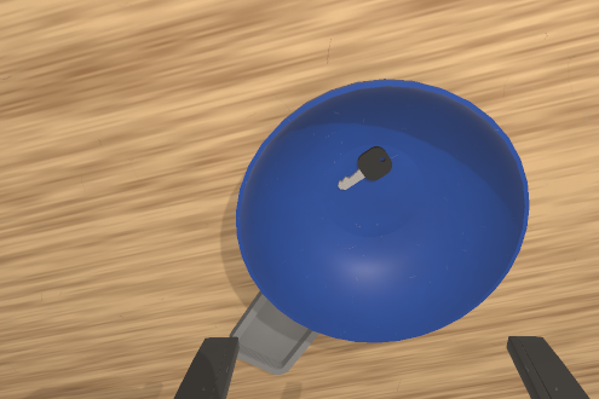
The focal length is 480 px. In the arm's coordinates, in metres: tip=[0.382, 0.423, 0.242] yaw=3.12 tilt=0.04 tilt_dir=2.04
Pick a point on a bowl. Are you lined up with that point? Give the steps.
Bowl: at (390, 225)
Going straight down, the gripper lands at: (342, 114)
Error right in the image: about 0.040 m
Error up in the image: about -0.096 m
Image right, in the arm's axes = (cos(yaw), sin(yaw)) = (cos(3.12), sin(3.12)) = (-1.000, 0.022)
Image up, in the arm's axes = (-sin(yaw), cos(yaw)) = (-0.022, -1.000)
Move = error right * image right + error up * image up = 0.040 * (-1.000, 0.022) + (-0.096) * (-0.022, -1.000) = (-0.038, 0.097) m
Goal = tip + move = (0.382, 0.423) + (-0.038, 0.097) = (0.344, 0.520) m
Length of the move = sqrt((-0.038)^2 + 0.097^2) = 0.104 m
Lined up (within 0.02 m)? 0.104 >= 0.02, so no
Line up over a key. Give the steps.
Key: at (369, 167)
Going straight down, the gripper lands at: (342, 114)
Error right in the image: about 0.021 m
Error up in the image: about -0.044 m
Image right, in the arm's axes = (cos(yaw), sin(yaw)) = (cos(3.12), sin(3.12)) = (-1.000, 0.022)
Image up, in the arm's axes = (-sin(yaw), cos(yaw)) = (-0.022, -1.000)
Move = error right * image right + error up * image up = 0.021 * (-1.000, 0.022) + (-0.044) * (-0.022, -1.000) = (-0.020, 0.044) m
Goal = tip + move = (0.382, 0.423) + (-0.020, 0.044) = (0.362, 0.467) m
Length of the move = sqrt((-0.020)^2 + 0.044^2) = 0.048 m
Lined up before the move (within 0.02 m)? 0.048 >= 0.02, so no
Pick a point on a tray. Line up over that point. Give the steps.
Tray: at (270, 337)
Going straight down, the gripper lands at: (342, 114)
Error right in the image: about -0.068 m
Error up in the image: about -0.216 m
Image right, in the arm's axes = (cos(yaw), sin(yaw)) = (cos(3.12), sin(3.12)) = (-1.000, 0.022)
Image up, in the arm's axes = (-sin(yaw), cos(yaw)) = (-0.022, -1.000)
Move = error right * image right + error up * image up = -0.068 * (-1.000, 0.022) + (-0.216) * (-0.022, -1.000) = (0.073, 0.215) m
Goal = tip + move = (0.382, 0.423) + (0.073, 0.215) = (0.455, 0.638) m
Length of the move = sqrt(0.073^2 + 0.215^2) = 0.227 m
Lined up before the move (within 0.02 m)? 0.227 >= 0.02, so no
